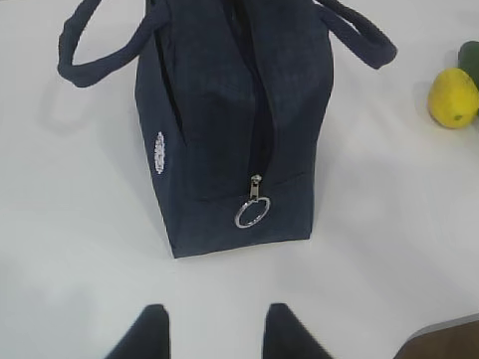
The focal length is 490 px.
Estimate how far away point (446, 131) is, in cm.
50.0
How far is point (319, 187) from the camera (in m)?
0.46
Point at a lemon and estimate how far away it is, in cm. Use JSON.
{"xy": [454, 96], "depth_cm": 48.2}
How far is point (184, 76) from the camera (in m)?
0.30
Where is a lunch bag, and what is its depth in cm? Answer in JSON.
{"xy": [226, 116], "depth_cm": 30.3}
